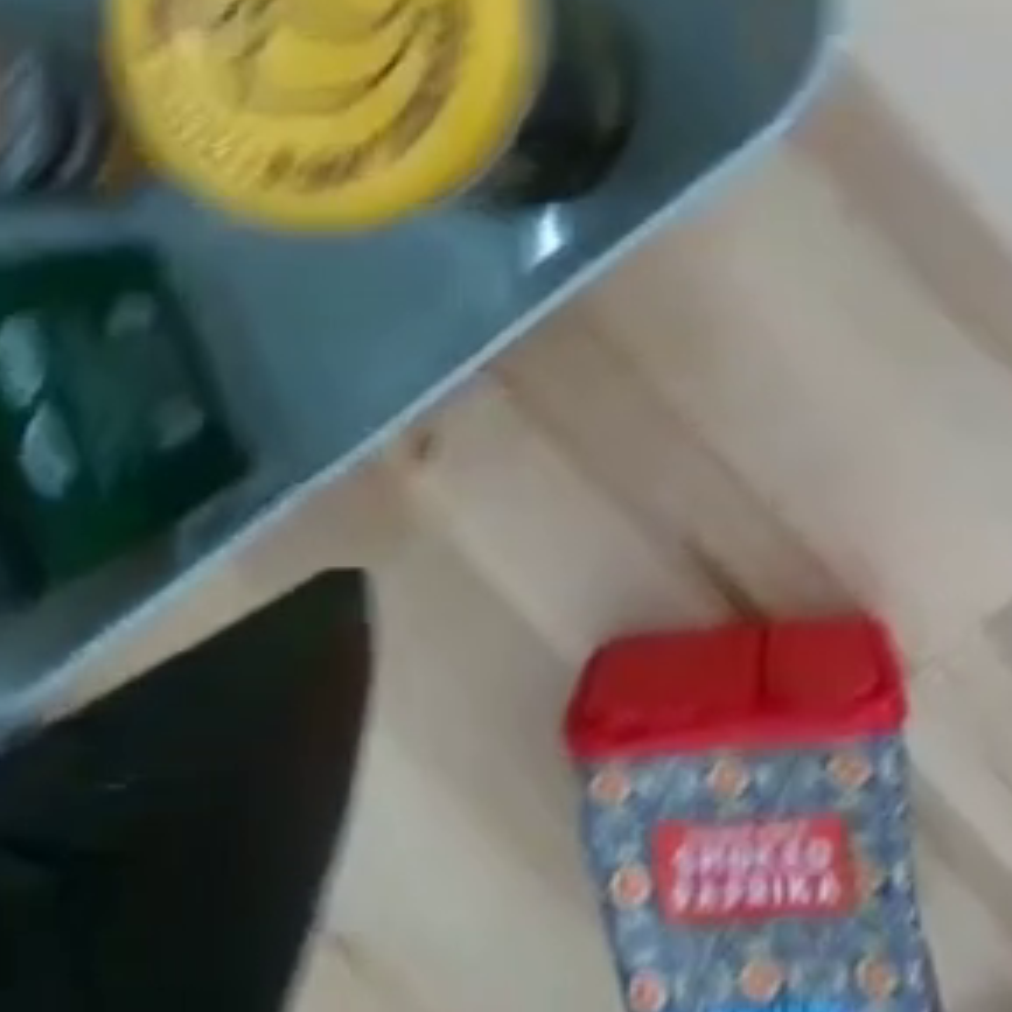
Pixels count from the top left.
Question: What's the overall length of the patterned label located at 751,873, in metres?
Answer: 0.036 m

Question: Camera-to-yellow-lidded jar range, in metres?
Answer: 0.128 m

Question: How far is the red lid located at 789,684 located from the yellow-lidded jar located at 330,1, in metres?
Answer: 0.144 m

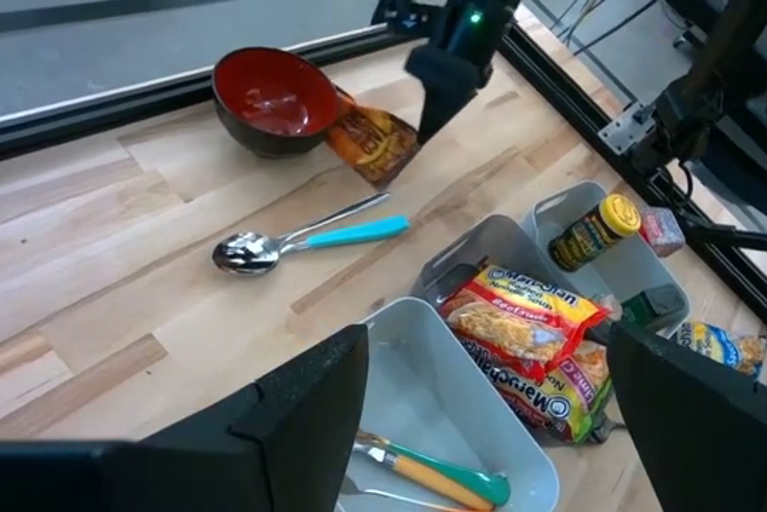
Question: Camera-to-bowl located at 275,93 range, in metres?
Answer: 0.468 m

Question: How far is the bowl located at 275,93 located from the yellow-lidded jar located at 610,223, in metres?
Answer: 0.375 m

